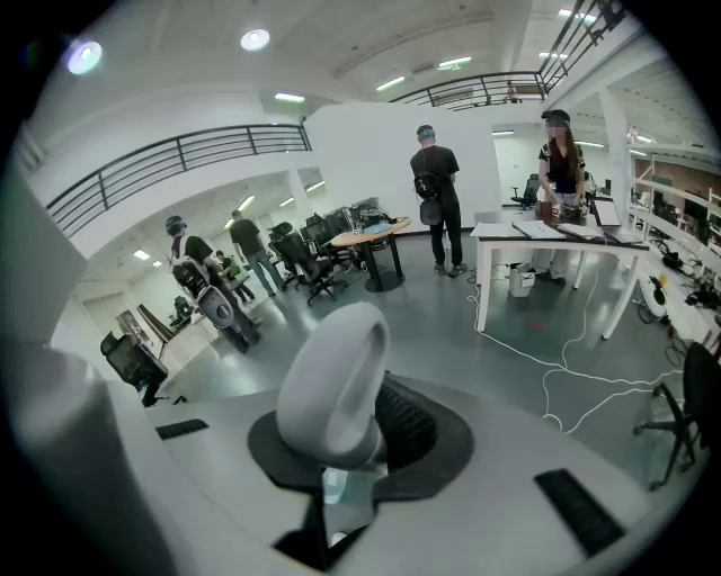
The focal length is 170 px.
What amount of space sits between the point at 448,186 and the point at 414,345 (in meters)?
1.748

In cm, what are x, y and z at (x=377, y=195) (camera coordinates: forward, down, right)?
(391.6, -232.4, 38.6)

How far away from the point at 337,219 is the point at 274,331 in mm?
3027

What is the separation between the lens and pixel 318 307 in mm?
2423

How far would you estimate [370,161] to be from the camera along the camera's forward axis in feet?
11.491

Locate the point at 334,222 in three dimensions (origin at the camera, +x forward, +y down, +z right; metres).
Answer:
(3.919, -1.598, -0.688)

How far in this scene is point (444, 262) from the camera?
2.388 meters

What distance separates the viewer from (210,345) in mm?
2488

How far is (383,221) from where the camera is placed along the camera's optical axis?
6.274 ft

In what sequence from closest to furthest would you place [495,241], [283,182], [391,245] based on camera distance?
[495,241] → [391,245] → [283,182]

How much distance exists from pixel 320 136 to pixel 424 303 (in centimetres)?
513.4

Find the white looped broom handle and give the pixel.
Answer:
[332,389]

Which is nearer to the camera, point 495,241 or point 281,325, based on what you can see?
point 495,241

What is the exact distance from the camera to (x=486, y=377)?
88.5cm

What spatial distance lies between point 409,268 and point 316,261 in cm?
141.4

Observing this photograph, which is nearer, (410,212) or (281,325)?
(281,325)

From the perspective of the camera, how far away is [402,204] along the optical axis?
370.7 cm

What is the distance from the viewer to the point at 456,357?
1099 mm
